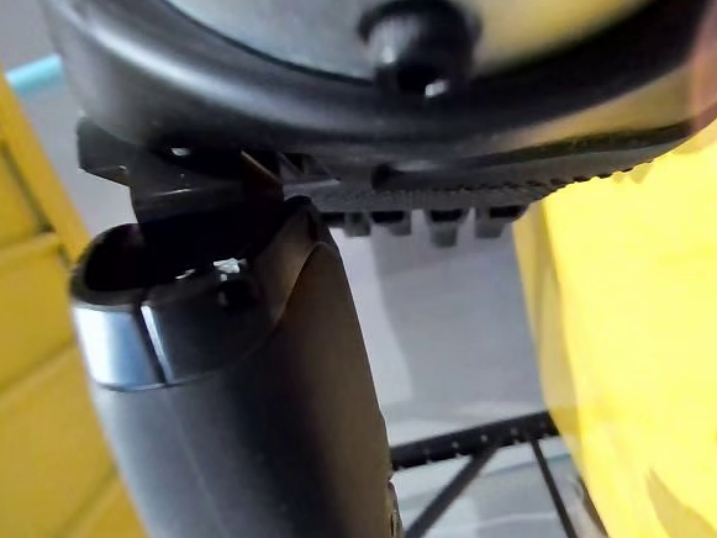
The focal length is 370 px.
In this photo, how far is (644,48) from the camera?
0.051 m

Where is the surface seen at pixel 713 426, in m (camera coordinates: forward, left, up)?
(0.186, -0.189, -0.084)

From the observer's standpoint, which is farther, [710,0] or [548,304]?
[548,304]

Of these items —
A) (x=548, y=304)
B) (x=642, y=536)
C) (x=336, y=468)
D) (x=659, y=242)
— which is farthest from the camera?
(x=548, y=304)

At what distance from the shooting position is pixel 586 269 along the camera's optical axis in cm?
31.5

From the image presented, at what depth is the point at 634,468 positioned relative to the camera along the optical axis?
313 millimetres

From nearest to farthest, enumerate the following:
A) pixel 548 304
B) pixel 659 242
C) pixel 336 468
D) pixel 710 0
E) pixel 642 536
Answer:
pixel 710 0
pixel 336 468
pixel 659 242
pixel 642 536
pixel 548 304

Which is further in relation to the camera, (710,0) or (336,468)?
(336,468)

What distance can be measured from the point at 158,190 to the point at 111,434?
0.038 m

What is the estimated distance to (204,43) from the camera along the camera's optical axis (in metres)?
0.050

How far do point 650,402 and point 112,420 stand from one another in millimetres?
322

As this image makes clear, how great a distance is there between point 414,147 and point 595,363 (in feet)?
1.284

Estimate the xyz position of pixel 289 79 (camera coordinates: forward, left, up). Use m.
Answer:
(0.052, 0.009, 0.026)

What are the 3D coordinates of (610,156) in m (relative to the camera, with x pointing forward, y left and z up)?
(0.070, -0.049, 0.022)

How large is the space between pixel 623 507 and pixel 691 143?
395 mm

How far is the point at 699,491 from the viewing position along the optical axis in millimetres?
213

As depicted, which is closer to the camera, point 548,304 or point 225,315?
point 225,315

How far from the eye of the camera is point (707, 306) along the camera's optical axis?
17.0cm

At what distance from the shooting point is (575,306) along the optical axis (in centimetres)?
37.6

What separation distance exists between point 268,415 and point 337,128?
44 millimetres

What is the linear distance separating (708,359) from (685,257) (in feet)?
0.175

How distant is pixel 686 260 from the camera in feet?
0.582

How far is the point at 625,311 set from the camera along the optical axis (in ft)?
0.860
